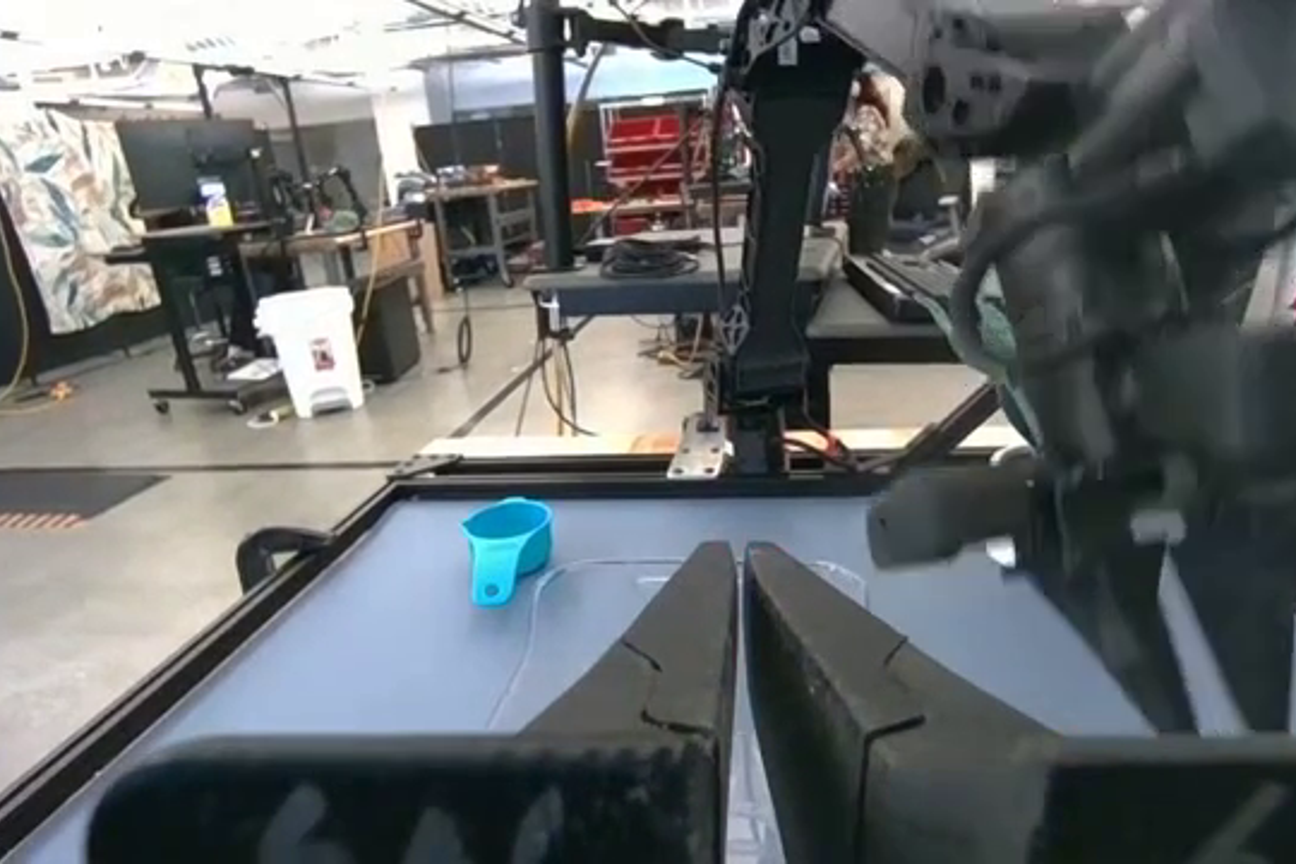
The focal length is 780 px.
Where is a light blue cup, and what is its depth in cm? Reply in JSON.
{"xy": [524, 548], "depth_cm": 63.6}
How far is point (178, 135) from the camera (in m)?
4.46
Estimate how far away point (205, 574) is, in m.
2.63
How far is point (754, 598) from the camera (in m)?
0.09
